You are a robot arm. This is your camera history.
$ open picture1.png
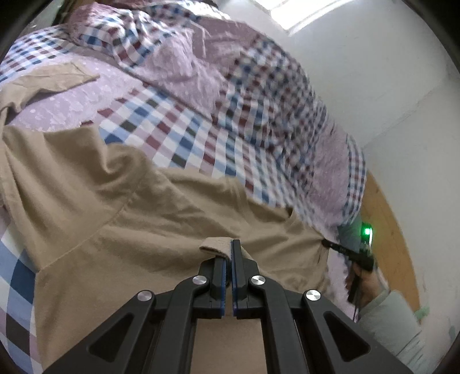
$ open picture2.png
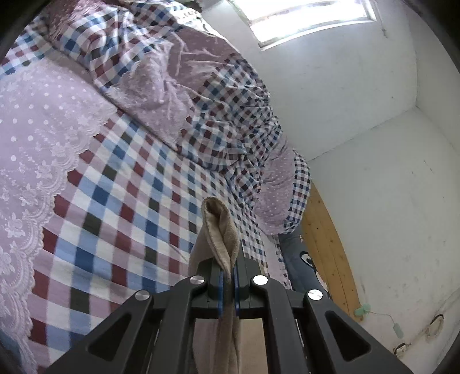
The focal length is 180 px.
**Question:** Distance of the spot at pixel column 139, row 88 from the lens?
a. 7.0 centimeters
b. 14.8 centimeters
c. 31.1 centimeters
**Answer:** c

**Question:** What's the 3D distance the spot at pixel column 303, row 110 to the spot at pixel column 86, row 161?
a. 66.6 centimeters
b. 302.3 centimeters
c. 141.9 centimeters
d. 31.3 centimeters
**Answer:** c

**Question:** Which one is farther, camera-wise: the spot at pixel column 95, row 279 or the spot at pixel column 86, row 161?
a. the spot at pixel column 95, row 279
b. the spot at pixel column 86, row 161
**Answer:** b

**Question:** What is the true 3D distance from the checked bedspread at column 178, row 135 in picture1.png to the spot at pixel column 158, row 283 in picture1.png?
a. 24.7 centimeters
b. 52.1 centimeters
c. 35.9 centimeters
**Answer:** a

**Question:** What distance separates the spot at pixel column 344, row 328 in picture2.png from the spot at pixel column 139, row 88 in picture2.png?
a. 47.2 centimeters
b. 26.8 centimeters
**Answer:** a

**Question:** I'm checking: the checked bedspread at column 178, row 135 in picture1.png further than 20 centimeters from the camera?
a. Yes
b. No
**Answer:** a

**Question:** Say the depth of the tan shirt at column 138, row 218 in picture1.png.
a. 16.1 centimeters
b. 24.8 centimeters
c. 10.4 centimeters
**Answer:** a

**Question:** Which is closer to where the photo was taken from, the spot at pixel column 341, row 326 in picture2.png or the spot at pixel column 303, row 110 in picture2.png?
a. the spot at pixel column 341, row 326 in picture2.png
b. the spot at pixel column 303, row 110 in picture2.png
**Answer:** a

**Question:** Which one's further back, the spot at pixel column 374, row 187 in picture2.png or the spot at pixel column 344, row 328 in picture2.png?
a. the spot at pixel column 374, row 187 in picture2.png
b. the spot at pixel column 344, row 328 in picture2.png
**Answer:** a

